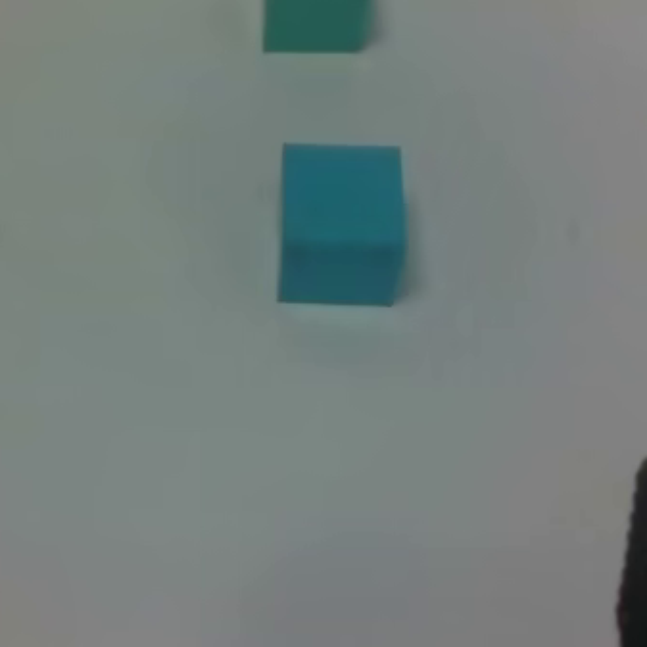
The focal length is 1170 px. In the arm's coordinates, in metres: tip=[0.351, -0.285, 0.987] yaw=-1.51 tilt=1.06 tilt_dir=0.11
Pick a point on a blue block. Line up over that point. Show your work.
Blue block: pixel (340, 225)
Where the gripper would land: below the image
Offset right in the image ≈ 0.047 m
Offset up in the image ≈ 0.184 m
Image right, in the arm's axes = (cos(yaw), sin(yaw)) = (cos(-1.51), sin(-1.51)) = (0.061, -0.998)
Image up, in the arm's axes = (-sin(yaw), cos(yaw)) = (0.998, 0.061)
Move = offset right × image right + offset up × image up = 0.047 × (0.061, -0.998) + 0.184 × (0.998, 0.061) = (0.186, -0.036) m
Goal = tip + move = (0.351, -0.285) + (0.186, -0.036) = (0.537, -0.321) m
Distance to move = √(0.186² + (-0.036)²) = 0.189 m
Lined up to begin with (within 0.02 m)? 0.189 ≥ 0.02, so no
